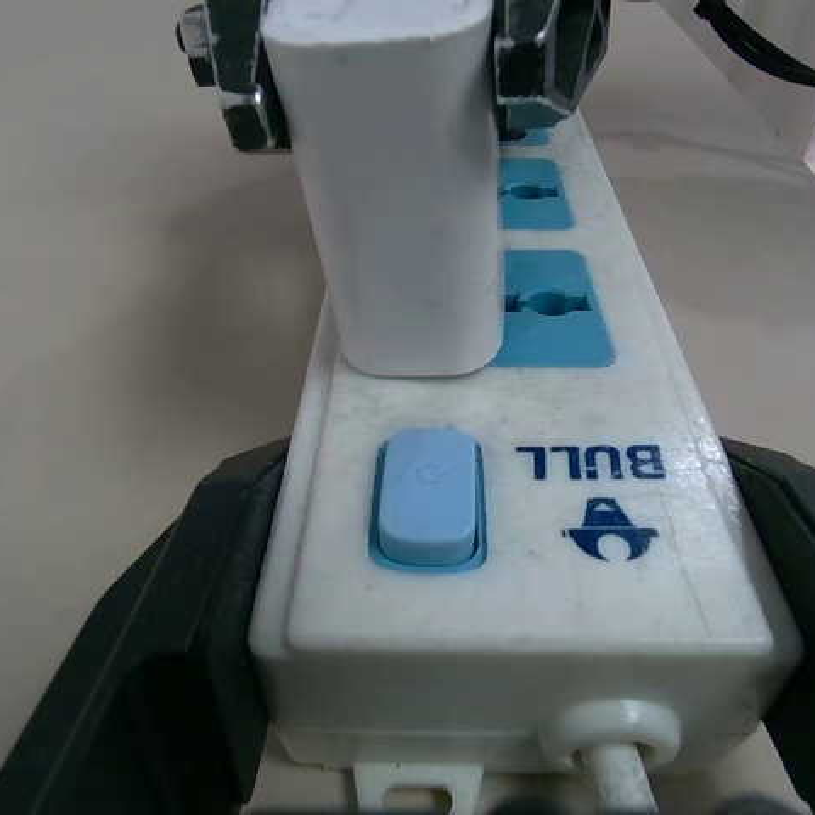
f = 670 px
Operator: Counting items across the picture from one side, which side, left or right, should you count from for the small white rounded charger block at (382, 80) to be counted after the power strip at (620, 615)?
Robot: right
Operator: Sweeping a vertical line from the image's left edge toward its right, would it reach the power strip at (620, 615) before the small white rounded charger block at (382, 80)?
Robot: no
